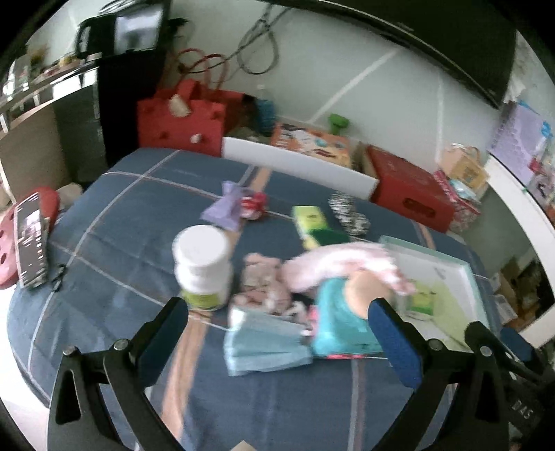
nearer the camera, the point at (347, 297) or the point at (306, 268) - The point at (347, 297).
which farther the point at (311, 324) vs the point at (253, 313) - The point at (311, 324).
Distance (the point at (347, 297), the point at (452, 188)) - 768 mm.
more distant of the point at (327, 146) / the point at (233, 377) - The point at (327, 146).
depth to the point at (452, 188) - 588 mm.
